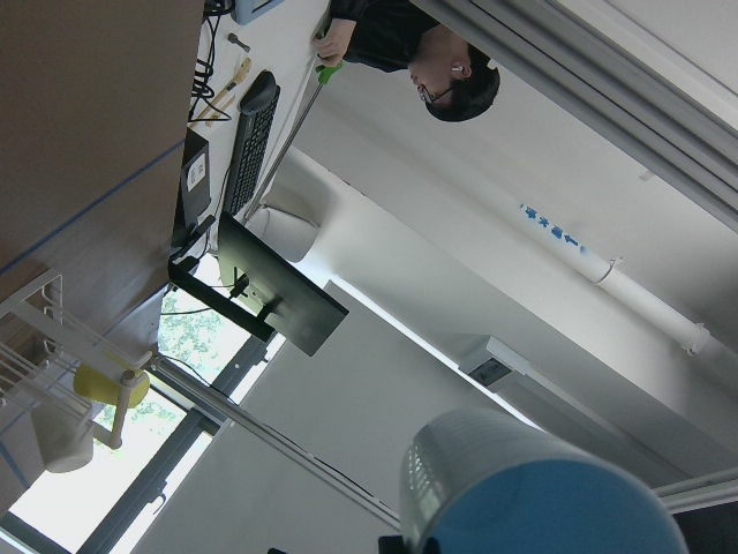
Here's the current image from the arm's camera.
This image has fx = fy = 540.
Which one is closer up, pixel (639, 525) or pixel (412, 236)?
pixel (639, 525)

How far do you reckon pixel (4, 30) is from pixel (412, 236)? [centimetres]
212 cm

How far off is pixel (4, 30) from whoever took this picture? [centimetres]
40 cm

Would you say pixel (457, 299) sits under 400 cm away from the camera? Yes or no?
yes

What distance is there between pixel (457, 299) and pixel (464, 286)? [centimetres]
10 cm

